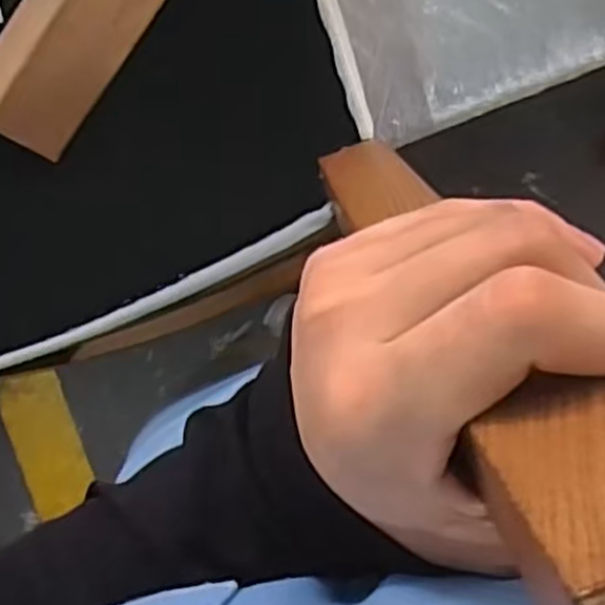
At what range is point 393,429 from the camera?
6.46 inches

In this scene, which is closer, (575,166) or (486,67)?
(486,67)

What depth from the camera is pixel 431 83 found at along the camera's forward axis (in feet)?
1.858

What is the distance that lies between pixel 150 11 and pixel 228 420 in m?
0.293

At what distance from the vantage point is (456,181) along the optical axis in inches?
52.69

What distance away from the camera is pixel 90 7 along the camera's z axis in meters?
0.420

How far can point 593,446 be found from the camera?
138 millimetres

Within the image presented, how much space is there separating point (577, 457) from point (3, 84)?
1.269ft

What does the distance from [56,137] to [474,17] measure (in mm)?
297

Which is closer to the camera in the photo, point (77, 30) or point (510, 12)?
point (77, 30)

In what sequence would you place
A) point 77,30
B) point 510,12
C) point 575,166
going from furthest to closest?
point 575,166 → point 510,12 → point 77,30

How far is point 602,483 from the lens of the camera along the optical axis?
13.0cm

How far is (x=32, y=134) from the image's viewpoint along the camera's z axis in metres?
0.442

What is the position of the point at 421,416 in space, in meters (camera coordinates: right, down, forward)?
(0.023, 0.023, 0.160)

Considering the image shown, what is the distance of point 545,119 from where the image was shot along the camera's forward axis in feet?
4.109

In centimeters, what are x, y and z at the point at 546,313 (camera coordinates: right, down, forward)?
(4.4, 0.2, 14.8)

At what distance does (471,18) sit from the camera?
55.6cm

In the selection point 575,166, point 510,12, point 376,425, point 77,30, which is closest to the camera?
point 376,425

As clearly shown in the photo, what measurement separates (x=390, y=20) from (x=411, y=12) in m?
0.015

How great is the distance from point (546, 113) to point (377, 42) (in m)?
0.764

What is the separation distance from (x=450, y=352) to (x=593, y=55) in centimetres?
48.8

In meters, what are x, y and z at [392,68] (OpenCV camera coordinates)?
(0.062, -0.162, 0.560)
